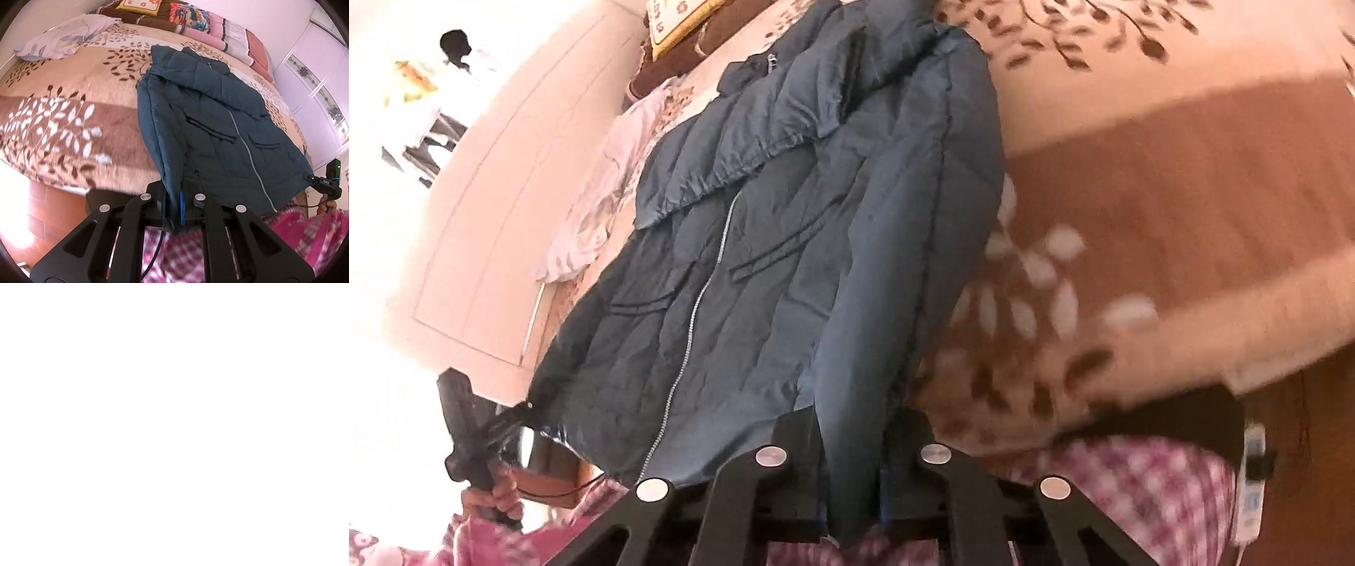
Find the depth of the dark blue padded jacket at (209,121).
Roughly 11 in
Find the depth of the spot at (70,211).
Roughly 6 in
Find the depth of the bed at (65,113).
Roughly 9 in
Find the depth of the spot at (221,89).
Roughly 13 in
Find the depth of the spot at (171,54).
Roughly 12 in
Find the depth of the spot at (82,218).
Roughly 6 in
Estimate the camera's range to the spot at (134,107).
Roughly 11 in
Tell me the distance from the viewpoint to the spot at (222,35).
Roughly 36 in
